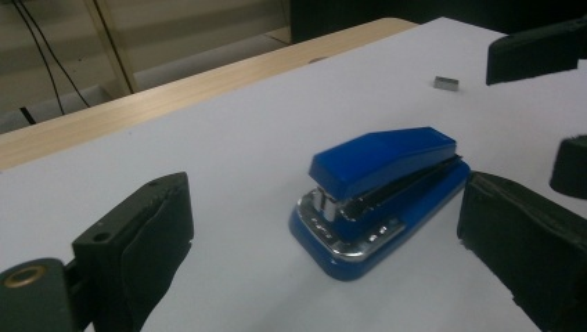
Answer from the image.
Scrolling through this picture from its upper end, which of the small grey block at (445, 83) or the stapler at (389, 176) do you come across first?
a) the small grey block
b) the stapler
a

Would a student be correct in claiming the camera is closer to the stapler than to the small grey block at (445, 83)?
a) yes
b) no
a

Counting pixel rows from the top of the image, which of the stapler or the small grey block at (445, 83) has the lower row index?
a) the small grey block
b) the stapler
a

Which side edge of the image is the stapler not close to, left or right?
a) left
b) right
a

